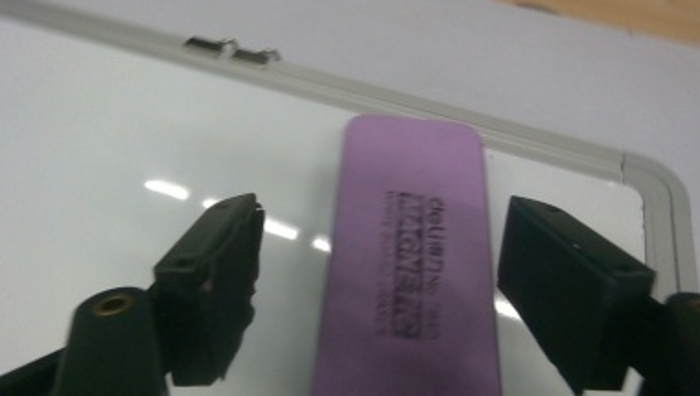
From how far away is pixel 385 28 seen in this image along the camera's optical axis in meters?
0.23

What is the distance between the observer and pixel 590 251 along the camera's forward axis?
2.88 inches

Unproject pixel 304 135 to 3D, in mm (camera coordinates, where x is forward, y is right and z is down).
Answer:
(176, -20, -28)

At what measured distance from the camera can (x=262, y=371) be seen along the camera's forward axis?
0.13 m

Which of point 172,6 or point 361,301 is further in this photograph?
point 172,6

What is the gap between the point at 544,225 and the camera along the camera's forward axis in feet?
0.28

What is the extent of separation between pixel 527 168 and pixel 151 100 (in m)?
0.17

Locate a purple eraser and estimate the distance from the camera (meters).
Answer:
[411,286], 0.121 meters

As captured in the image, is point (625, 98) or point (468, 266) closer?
point (468, 266)

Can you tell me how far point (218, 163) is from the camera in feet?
0.55

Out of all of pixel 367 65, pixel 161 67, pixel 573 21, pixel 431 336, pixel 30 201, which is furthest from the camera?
pixel 573 21

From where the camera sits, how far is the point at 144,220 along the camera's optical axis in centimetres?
15.4

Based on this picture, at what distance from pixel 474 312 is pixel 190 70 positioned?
16.7cm

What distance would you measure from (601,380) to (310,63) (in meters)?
0.19

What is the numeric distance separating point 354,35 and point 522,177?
0.396 feet

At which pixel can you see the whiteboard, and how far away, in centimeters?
[89, 166], 16.5 centimeters

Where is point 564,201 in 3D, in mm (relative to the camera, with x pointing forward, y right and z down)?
(166, 88, 2)

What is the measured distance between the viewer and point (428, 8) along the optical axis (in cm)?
24.2

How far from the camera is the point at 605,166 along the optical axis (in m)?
0.17
